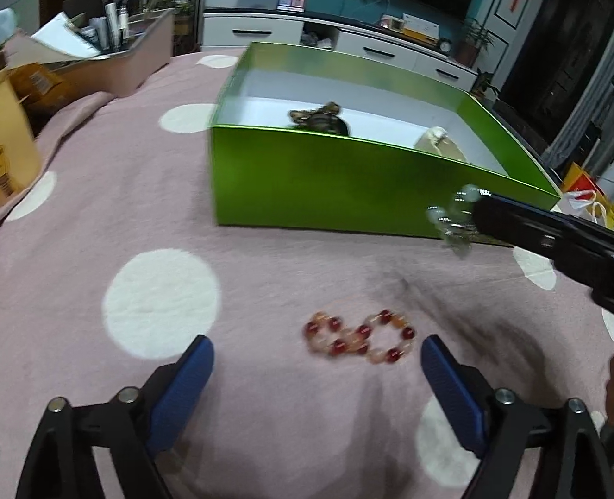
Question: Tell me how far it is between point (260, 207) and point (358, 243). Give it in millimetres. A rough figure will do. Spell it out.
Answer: seventy millimetres

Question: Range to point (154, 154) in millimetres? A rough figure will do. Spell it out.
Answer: two hundred fifteen millimetres

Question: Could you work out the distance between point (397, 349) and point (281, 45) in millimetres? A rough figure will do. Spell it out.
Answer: three hundred two millimetres

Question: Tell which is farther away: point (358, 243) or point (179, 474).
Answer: point (358, 243)

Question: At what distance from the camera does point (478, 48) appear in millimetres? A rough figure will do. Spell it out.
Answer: one thousand six hundred twenty millimetres

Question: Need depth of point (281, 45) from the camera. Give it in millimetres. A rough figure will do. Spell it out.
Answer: two hundred forty-six millimetres

